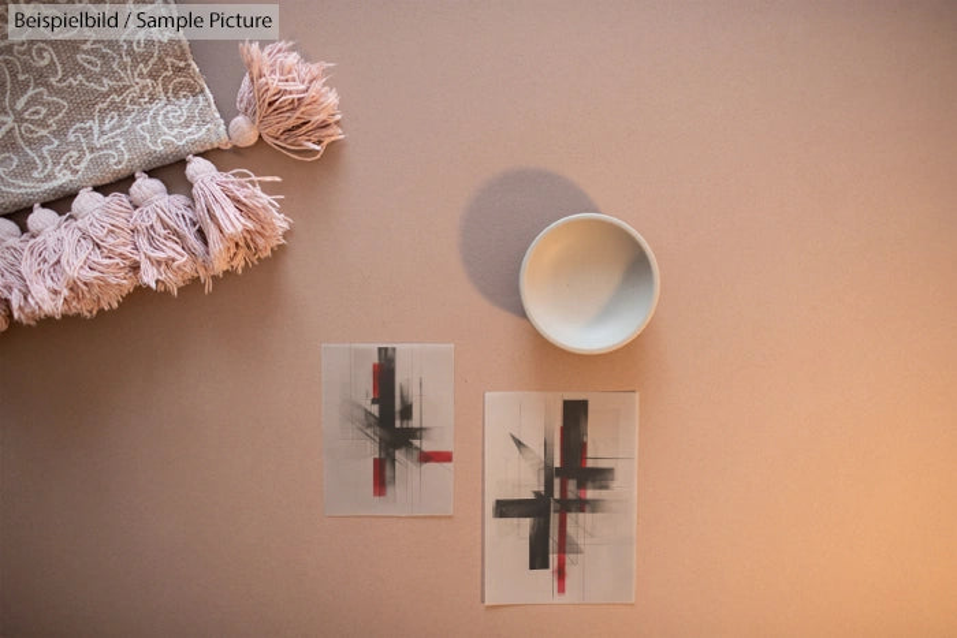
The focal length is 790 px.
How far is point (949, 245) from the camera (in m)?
0.573
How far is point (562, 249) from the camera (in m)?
0.560
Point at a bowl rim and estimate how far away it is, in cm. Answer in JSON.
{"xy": [643, 249], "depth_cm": 53.9}
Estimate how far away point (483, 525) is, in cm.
58.2
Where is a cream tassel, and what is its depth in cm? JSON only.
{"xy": [103, 254], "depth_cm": 53.2}
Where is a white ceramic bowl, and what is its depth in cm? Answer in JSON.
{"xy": [589, 283], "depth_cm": 56.2}
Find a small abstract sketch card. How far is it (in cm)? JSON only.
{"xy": [561, 496], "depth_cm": 58.3}
